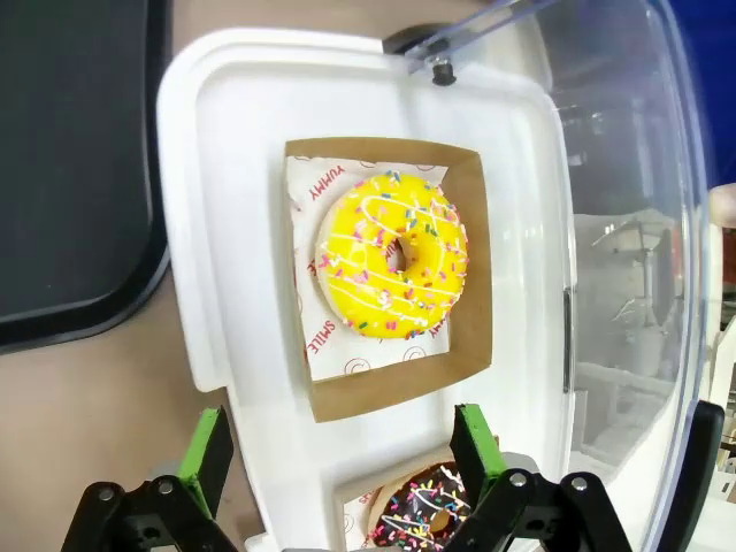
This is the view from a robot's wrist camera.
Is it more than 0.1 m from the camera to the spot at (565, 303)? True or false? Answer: True.
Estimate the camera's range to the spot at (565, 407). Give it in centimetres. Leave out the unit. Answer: 34.9
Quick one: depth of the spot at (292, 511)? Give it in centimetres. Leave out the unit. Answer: 23.5
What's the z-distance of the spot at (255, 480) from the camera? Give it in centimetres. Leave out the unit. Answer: 20.9
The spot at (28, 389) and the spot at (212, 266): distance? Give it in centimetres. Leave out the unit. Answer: 12.5
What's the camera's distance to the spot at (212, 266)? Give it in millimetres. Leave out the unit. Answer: 202
